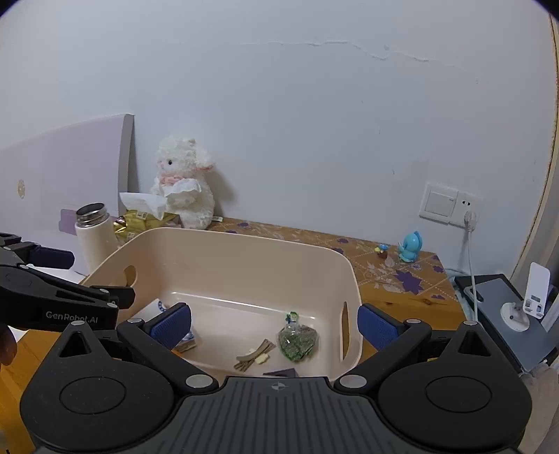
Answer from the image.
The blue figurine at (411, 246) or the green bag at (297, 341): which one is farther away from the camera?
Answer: The blue figurine is further away.
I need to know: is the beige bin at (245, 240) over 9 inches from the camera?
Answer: Yes
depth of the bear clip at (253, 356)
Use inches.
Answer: Around 12.3 inches.
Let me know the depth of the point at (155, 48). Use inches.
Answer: Roughly 19.4 inches from the viewpoint.
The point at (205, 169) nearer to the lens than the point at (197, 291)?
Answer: No
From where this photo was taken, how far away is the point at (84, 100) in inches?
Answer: Approximately 23.5 inches.
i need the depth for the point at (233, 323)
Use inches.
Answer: It's roughly 14.4 inches from the lens.
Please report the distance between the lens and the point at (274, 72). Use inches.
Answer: Close to 19.3 inches.
